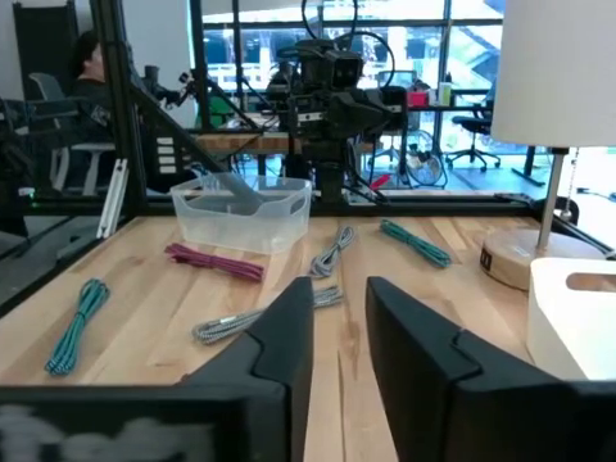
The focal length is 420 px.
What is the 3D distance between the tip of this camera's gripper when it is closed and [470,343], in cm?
4.3

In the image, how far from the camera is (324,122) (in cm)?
58.6

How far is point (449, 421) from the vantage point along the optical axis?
6.1 cm

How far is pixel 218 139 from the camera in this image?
1751 mm

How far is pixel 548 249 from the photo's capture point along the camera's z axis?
521mm

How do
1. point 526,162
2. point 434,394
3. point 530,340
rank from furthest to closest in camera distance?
1. point 526,162
2. point 530,340
3. point 434,394

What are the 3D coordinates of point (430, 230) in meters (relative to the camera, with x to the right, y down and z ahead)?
(0.202, -0.001, 0.688)

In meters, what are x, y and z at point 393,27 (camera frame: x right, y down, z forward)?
(0.908, -2.163, 4.404)

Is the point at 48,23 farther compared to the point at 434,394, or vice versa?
the point at 48,23

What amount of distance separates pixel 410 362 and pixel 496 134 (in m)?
0.479

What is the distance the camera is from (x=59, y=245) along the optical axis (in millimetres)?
659

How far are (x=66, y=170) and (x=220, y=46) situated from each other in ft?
12.873

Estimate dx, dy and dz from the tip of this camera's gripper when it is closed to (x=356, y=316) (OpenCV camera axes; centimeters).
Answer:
(4.1, 7.3, 33.7)

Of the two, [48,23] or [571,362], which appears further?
[48,23]

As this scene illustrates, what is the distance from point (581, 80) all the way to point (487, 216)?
1.207 feet

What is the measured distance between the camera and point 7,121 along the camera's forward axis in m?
0.716

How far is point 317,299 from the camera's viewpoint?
459mm

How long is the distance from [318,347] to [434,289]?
0.588ft

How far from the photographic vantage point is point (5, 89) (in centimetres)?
366.5

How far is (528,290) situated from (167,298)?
0.423m

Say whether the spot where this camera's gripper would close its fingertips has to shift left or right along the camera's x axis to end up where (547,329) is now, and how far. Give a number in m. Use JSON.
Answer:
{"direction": "right", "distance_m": 0.183}

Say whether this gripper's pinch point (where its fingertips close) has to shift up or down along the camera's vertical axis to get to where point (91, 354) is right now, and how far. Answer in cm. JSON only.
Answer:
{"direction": "down", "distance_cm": 9.8}

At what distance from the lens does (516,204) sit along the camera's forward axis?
752 millimetres

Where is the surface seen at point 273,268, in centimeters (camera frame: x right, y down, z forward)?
(-4.5, 5.0, 55.8)

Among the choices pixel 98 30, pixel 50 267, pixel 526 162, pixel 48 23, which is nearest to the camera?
pixel 50 267

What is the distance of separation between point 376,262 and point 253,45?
14.137ft

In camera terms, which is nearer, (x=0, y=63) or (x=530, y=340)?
(x=530, y=340)
